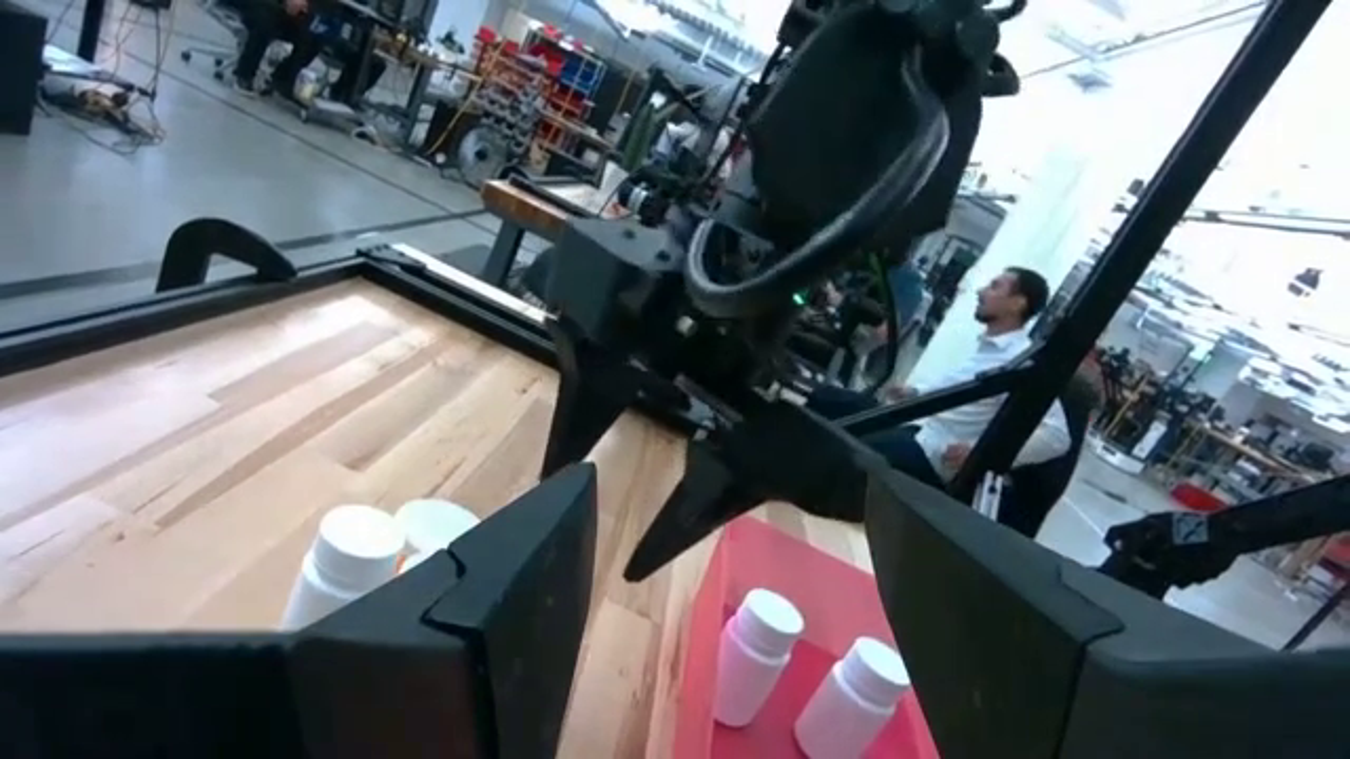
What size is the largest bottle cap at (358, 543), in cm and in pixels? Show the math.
Physical size ≈ 3.6 cm
Opposite edges: (345, 584), (371, 508)
Size in pixels = √((371 − 345)² + (584 − 508)²) = 80 px
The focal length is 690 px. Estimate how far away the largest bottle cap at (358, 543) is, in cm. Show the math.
Depth = focal length × physical size / size in pixels = 690 × 3.6 / 80 = 31.1 cm
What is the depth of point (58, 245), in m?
2.19
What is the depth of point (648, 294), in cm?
22.2
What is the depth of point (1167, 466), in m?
4.32
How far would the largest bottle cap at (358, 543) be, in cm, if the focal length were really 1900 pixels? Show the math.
Depth = focal length × physical size / size in pixels = 1900 × 3.6 / 80 = 85.5 cm
